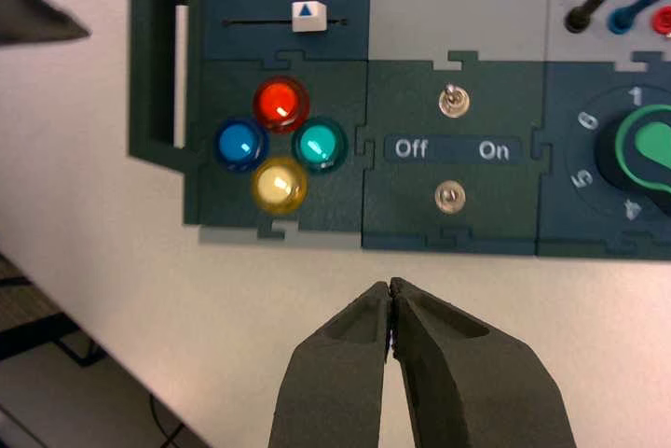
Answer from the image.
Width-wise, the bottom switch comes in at 17 millimeters.
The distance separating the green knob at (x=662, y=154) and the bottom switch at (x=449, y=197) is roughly 106 millimeters.
